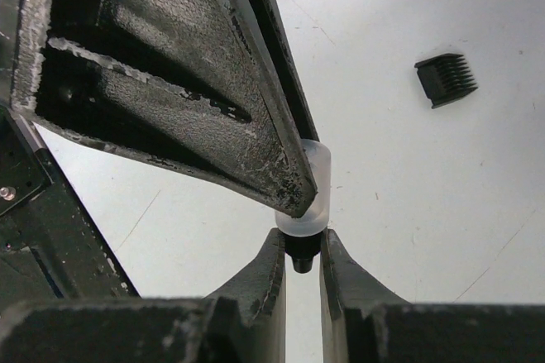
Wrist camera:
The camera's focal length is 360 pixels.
Toward which side of the frame must the black comb attachment at x=446, y=79 be moved to get to the cap at x=322, y=185? Say left or right.
Left
in this photo, which way does the black stub at x=303, y=253 have to slide to end up at the black comb attachment at x=446, y=79: right or left?
Right
Hey, quick question: would the black comb attachment at x=446, y=79 be narrow enough for the gripper if the fingers open to 3.4 inches? Write 1 for yes and 0 for no.
1
